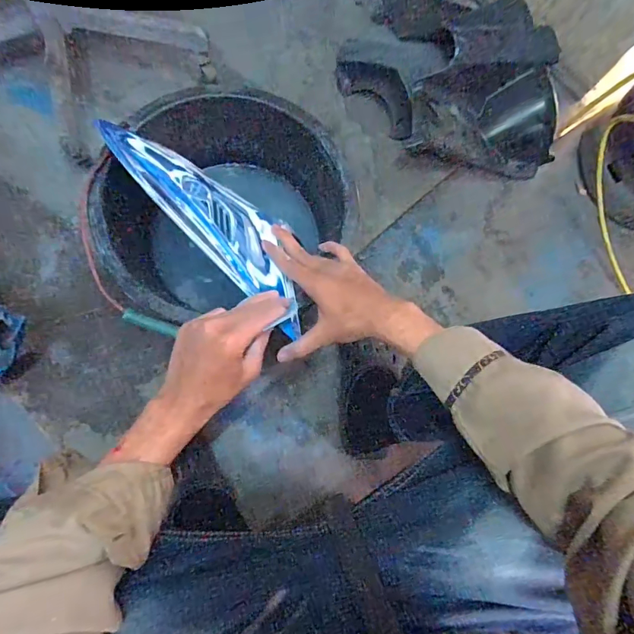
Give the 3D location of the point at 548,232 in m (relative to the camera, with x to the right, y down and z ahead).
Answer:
(0.482, -0.174, 0.898)

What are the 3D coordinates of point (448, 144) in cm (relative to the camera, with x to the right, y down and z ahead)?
(26.3, -34.3, 86.9)

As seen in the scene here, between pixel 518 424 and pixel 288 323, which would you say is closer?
pixel 518 424

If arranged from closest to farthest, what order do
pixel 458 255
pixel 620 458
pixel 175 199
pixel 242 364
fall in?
1. pixel 620 458
2. pixel 242 364
3. pixel 175 199
4. pixel 458 255

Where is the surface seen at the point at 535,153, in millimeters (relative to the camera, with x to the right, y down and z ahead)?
(447, -333, 886)

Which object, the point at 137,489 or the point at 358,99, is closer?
the point at 137,489

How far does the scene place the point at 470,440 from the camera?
0.392m

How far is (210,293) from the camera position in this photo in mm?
663

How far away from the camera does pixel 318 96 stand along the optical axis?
88.9 centimetres

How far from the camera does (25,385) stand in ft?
2.332

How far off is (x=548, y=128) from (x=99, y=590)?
1.011 m

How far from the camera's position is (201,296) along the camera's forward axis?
655 mm

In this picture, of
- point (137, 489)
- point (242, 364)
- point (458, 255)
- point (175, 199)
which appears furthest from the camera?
point (458, 255)

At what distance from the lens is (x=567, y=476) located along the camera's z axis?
34.4 cm

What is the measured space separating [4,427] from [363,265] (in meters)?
0.708

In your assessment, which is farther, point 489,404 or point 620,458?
point 489,404

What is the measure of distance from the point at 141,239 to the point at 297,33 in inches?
24.13

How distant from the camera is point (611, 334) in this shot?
0.413m

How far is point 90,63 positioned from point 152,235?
0.428 metres

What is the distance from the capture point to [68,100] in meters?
0.797

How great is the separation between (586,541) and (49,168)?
941mm

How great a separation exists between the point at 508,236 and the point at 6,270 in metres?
0.946

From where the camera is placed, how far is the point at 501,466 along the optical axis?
1.232 feet
